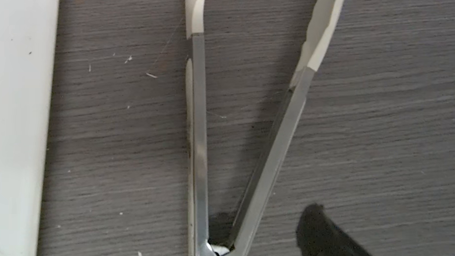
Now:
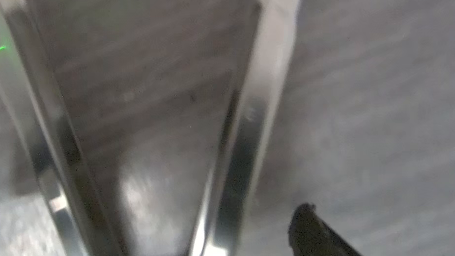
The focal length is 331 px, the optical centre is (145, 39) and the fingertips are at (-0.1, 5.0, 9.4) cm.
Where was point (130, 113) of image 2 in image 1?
[223, 125]
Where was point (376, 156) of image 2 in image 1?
[332, 186]
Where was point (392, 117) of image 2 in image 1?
[340, 167]
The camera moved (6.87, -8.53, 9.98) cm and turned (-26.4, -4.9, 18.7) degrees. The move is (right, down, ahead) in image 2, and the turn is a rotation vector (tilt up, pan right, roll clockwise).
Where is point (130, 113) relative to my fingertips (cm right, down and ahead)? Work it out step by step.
Match in image 1: (223, 125)
Lens distortion: small
With the camera's turn undone = (223, 125) rotated by (26.4, 4.9, -18.7) degrees = (253, -63)
Disparity in y = -63 - 113 = -176 px
Pixels from centre = -63 - 39 = -102 px
Depth = (focal length × move down - pixels from centre × move ahead) / disparity = (331 × (-8.53) - (-102) × 9.98) / (-176) = (-2823.43 - (-1017.96)) / (-176) = -1805.47 / (-176) = 10.3 cm
Right of the camera ≈ -0.4 cm
Down from the camera ≈ 2.1 cm
Offset = (right, down, depth) - fingertips = (-0.4, 2.1, 10.3) - (-0.1, 5.0, 9.4) = (-0.3, -2.9, 0.9) cm
Between the fingers? no
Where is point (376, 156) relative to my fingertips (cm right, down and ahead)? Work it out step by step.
Match in image 1: (332, 186)
Lens distortion: small
With the camera's turn undone = (332, 186) rotated by (26.4, 4.9, -18.7) degrees = (374, -40)
Disparity in y = -40 - 156 = -196 px
Pixels from centre = -40 - 39 = -79 px
Depth = (focal length × move down - pixels from centre × move ahead) / disparity = (331 × (-8.53) - (-79) × 9.98) / (-196) = (-2823.43 - (-788.42)) / (-196) = -2035.01 / (-196) = 10.4 cm
Right of the camera ≈ 7.3 cm
Down from the camera ≈ 3.5 cm
Offset = (right, down, depth) - fingertips = (7.3, 3.5, 10.4) - (-0.1, 5.0, 9.4) = (7.4, -1.5, 1.0) cm
Between the fingers? no
